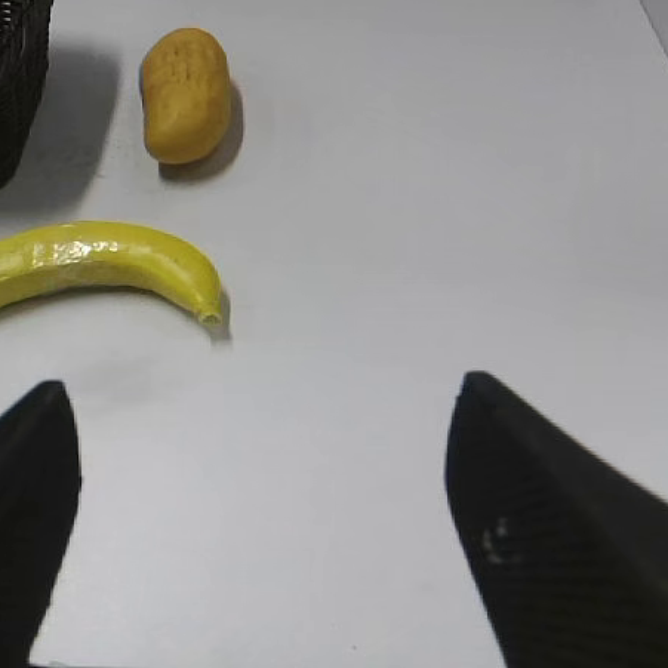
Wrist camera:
Operator: Which way would a fan aimed from the banana at pixel (58, 274) at the orange fruit at pixel (187, 94) push the air, right or left as seen by the camera?
[A] left [B] right
Robot: B
Operator: Suppose you trimmed away the left half of the picture. Would most of the orange fruit at pixel (187, 94) remain?
[A] no [B] yes
Robot: A
Operator: To get the banana at pixel (58, 274) more centred, should the arm rotate the camera a bit right?
[A] yes [B] no
Robot: B
Operator: If someone viewed this photo upside down, would the banana at pixel (58, 274) look higher than the orange fruit at pixel (187, 94) to them?
[A] yes [B] no
Robot: A
